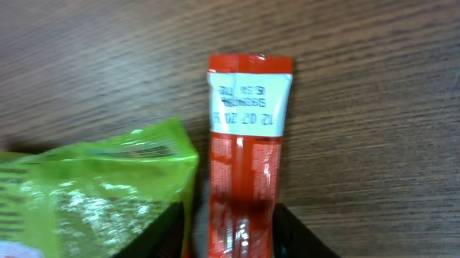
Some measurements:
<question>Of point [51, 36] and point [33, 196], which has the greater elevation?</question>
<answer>point [33, 196]</answer>
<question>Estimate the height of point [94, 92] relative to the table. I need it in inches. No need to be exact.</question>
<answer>0</answer>
